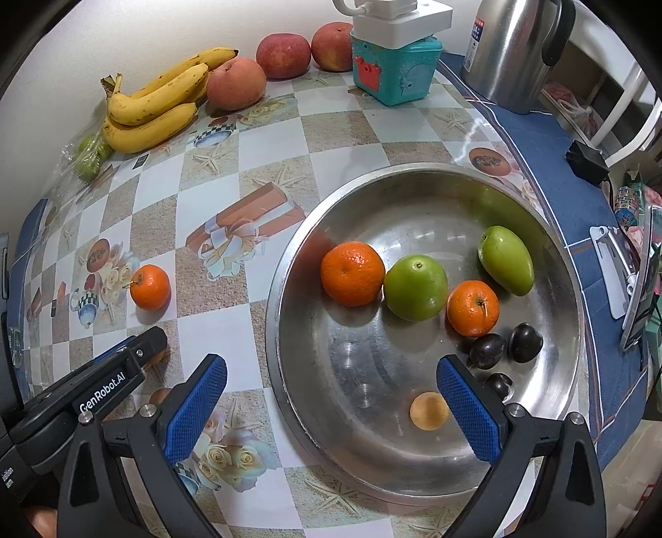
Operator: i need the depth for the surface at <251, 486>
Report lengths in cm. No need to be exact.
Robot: 14 cm.
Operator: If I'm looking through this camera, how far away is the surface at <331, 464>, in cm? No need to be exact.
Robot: 11 cm.
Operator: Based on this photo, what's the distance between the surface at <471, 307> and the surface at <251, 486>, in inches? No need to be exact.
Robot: 8 in.
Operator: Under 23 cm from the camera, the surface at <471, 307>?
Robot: Yes.
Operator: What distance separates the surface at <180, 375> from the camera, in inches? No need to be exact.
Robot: 6 in.
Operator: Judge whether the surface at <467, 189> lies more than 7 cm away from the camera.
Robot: Yes.
